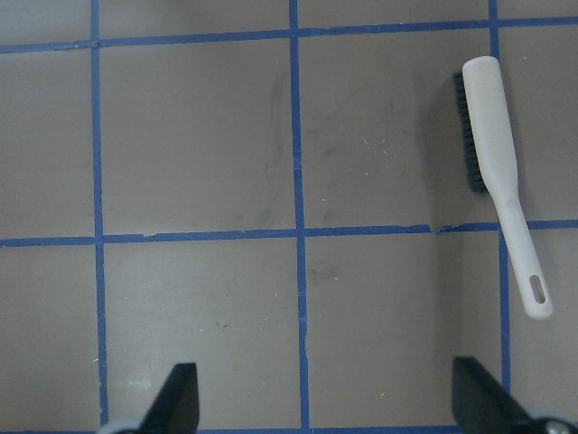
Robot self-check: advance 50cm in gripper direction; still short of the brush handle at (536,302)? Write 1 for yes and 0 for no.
0

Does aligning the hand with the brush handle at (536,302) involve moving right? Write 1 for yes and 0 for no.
1

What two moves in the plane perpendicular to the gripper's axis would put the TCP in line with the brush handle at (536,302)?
right: 22.3cm, down: 4.8cm

